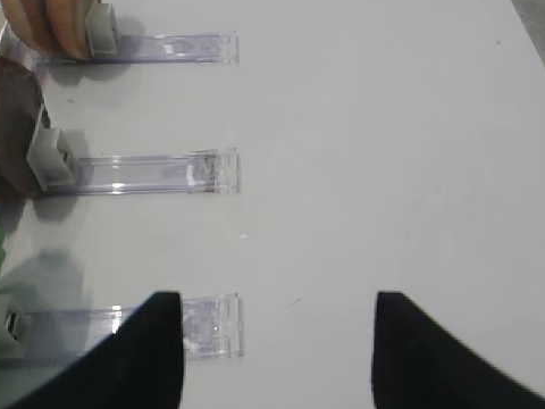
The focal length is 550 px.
Query: Need the farther of point <109, 75> and point <544, 325> from the camera. Answer in a sentence.
Result: The farther one is point <109, 75>.
Query: Next: depth of point <477, 47> minus depth of point <522, 134>. Tell me briefly.
Result: 2.7 inches farther.
Query: Compute the depth of point <312, 152> in camera coordinates. Tell me briefly.
Result: Looks like 16.9 inches.
